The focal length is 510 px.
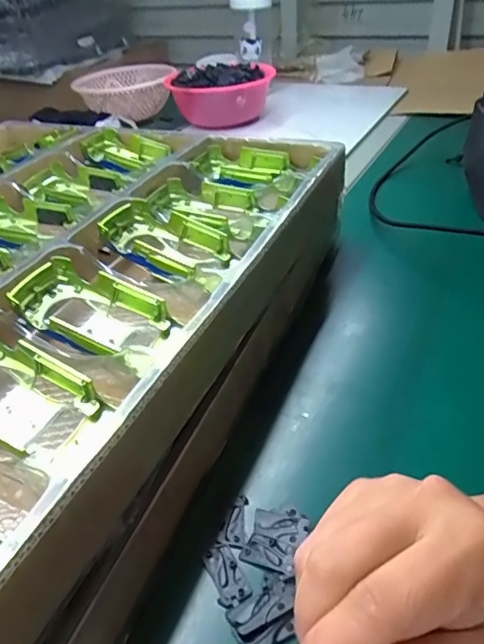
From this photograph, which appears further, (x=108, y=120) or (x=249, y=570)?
(x=108, y=120)

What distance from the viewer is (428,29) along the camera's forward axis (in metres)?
1.032

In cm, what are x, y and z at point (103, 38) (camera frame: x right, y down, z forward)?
(-37.0, -76.0, 135.2)

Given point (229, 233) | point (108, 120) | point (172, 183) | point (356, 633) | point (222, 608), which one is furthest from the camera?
point (108, 120)

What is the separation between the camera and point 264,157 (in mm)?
517

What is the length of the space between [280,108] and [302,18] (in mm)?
224

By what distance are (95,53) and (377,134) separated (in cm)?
84.0

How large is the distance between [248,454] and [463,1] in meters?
0.872

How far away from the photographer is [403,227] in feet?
1.725

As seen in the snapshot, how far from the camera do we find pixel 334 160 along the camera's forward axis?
45.7 cm

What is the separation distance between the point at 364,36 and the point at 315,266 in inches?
42.37

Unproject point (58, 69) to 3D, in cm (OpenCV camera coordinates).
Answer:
(-45.8, -62.9, 126.0)

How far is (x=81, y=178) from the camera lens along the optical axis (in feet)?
1.718

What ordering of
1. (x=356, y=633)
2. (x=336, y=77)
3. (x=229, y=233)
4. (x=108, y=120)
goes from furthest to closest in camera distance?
(x=336, y=77) → (x=108, y=120) → (x=229, y=233) → (x=356, y=633)

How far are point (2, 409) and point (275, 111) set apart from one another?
1185mm

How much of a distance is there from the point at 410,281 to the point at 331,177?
127mm

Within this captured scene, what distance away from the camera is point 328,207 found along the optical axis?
497 millimetres

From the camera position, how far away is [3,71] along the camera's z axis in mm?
1218

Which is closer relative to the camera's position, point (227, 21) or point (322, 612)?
point (322, 612)

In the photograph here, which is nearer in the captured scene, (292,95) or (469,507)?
(469,507)

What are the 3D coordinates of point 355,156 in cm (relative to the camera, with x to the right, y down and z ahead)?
(21.0, -30.8, 93.8)

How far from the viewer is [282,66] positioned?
1111mm

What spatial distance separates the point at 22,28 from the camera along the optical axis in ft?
3.823
